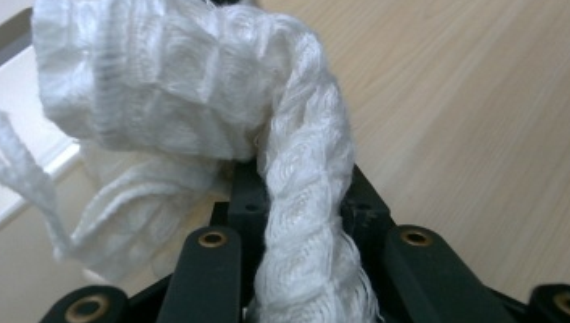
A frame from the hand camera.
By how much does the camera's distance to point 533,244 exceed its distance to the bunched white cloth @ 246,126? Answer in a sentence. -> The offset in depth of point 533,244 relative to the bunched white cloth @ 246,126 is 114 mm.
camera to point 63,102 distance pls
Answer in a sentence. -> Judging by eye, point 63,102 is 76 mm from the camera.
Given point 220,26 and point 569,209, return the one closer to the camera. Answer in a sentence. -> Between point 220,26 and point 569,209, the lens is nearest to point 220,26.
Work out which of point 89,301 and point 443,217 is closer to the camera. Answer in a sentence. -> Between point 89,301 and point 443,217, the lens is nearest to point 89,301.
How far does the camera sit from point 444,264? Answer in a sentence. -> Measured from the camera, point 444,264 is 66 mm away.
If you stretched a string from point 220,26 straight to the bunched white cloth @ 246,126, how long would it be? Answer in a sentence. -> Measured point to point, point 220,26 and the bunched white cloth @ 246,126 are 24 mm apart.
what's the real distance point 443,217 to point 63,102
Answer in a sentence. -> As the crow flies, point 443,217 to point 63,102 is 209 mm.
